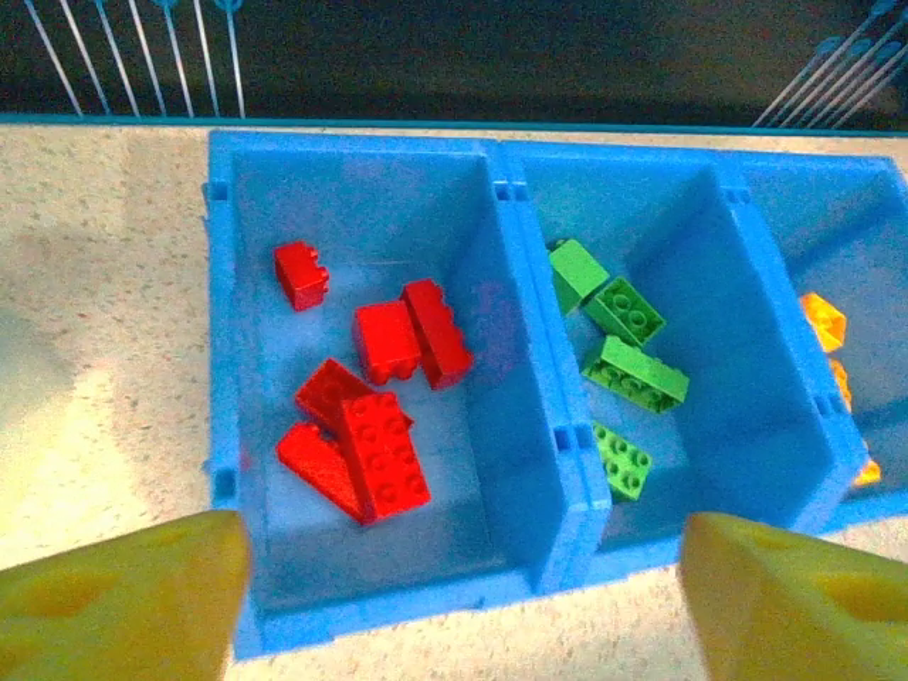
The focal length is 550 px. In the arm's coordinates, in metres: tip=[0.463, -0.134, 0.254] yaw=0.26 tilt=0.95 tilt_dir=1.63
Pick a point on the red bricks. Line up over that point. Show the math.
Red bricks: at (376, 412)
Where the gripper would land: (345, 583)
Offset right in the image ≈ 0.005 m
Offset up in the image ≈ 0.084 m
Image right, in the arm's axes = (cos(yaw), sin(yaw)) = (cos(0.26), sin(0.26)) = (0.966, 0.257)
Image up, in the arm's axes = (-sin(yaw), cos(yaw)) = (-0.257, 0.966)
Move = offset right × image right + offset up × image up = 0.005 × (0.966, 0.257) + 0.084 × (-0.257, 0.966) = (-0.017, 0.082) m
New position = tip + move = (0.463, -0.134) + (-0.017, 0.082) = (0.446, -0.052) m
Length of the move = √((-0.017)² + 0.082²) = 0.084 m
Lined up already (within 0.02 m)? 0.084 ≥ 0.02, so no
